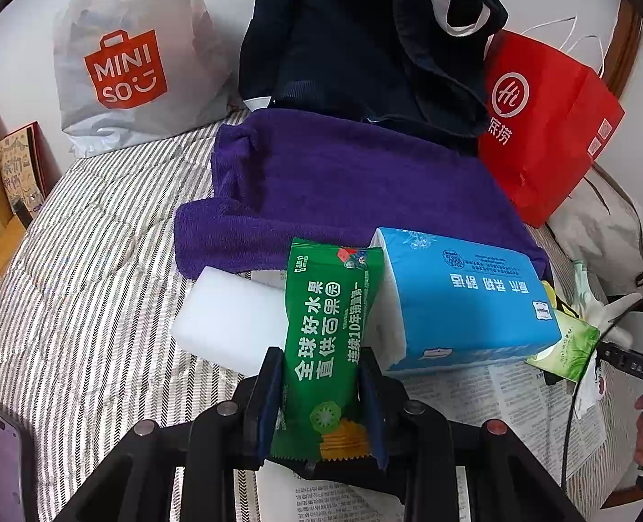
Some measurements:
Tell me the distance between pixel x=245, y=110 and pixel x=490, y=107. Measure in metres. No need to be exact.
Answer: 0.40 metres
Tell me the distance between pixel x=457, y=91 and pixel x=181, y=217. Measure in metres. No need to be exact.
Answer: 0.38 metres
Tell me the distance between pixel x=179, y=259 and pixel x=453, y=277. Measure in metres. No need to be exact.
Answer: 0.19 metres
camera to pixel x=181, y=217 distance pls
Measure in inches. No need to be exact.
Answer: 7 inches
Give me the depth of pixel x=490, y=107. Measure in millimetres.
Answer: 349 millimetres
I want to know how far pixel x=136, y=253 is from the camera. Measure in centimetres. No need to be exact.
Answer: 20 centimetres
